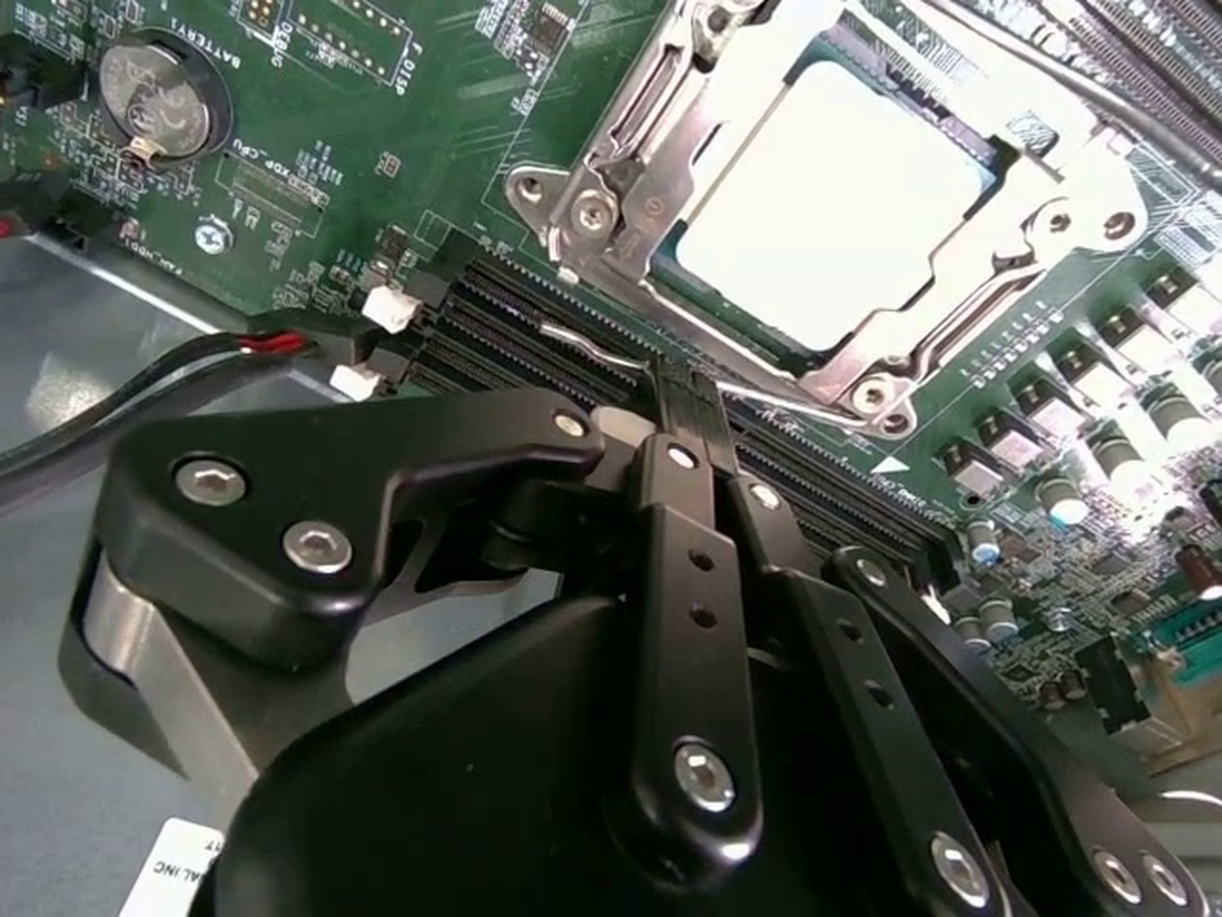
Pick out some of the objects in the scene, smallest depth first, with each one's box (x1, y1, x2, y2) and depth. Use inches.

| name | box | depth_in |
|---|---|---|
| black cable | [0, 355, 292, 516] | 4.3 |
| black cable | [0, 332, 241, 476] | 5.1 |
| green motherboard | [0, 0, 1222, 701] | 5.6 |
| black memory slot | [412, 256, 953, 581] | 6.4 |

